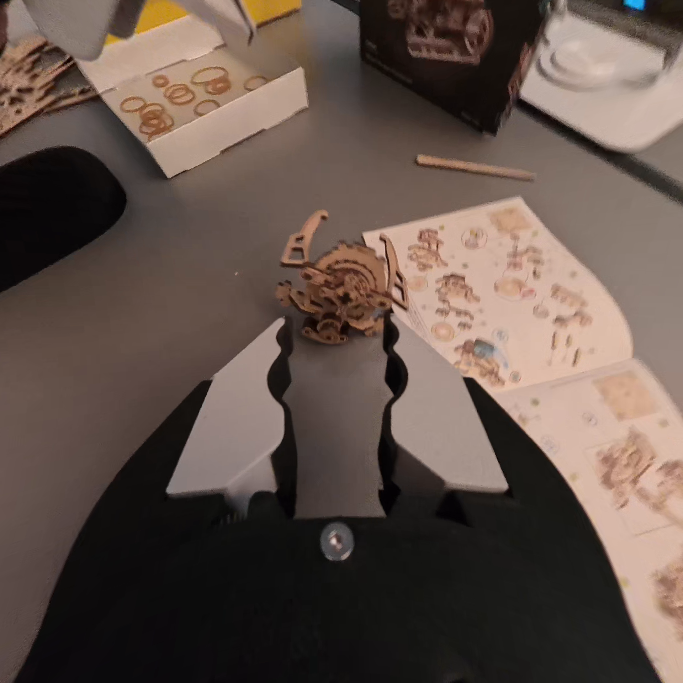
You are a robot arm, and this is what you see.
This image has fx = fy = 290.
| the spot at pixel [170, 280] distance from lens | 0.229 meters |
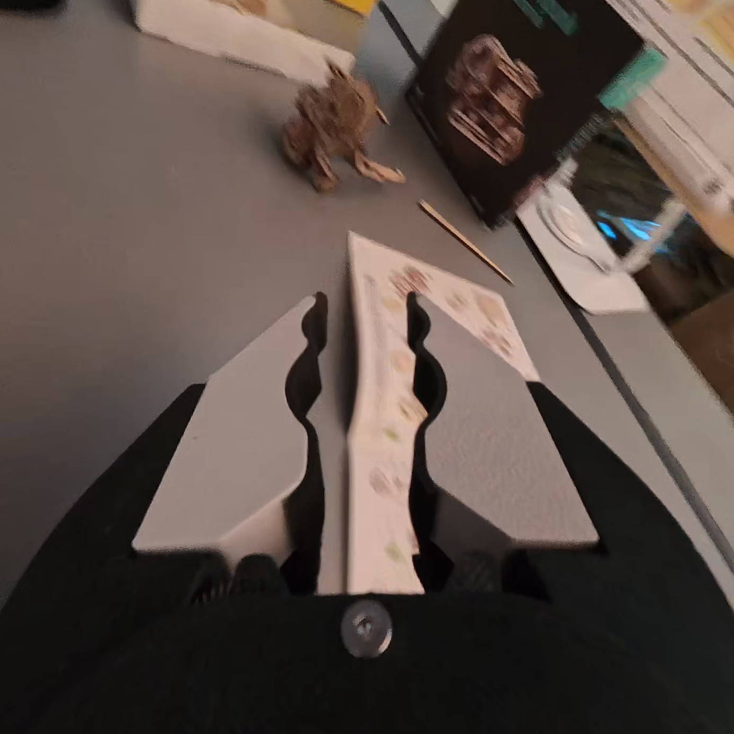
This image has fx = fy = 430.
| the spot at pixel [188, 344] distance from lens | 0.198 meters |
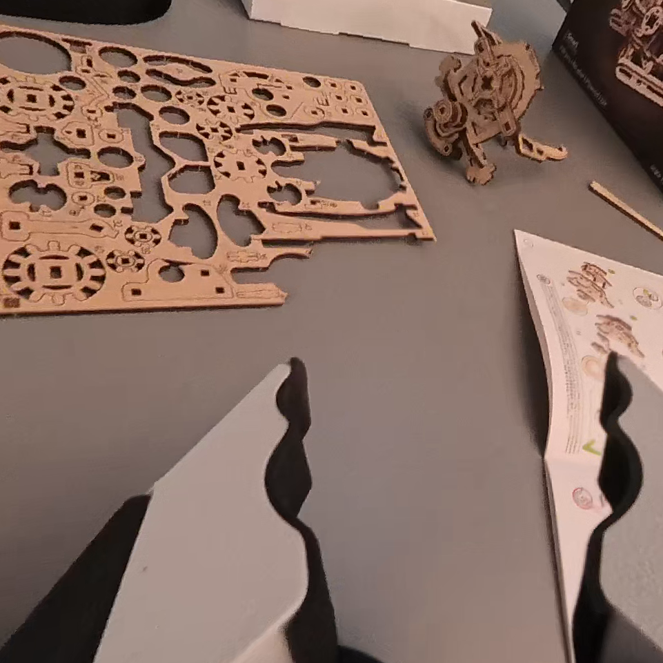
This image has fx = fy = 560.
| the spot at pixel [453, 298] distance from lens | 0.275 meters |
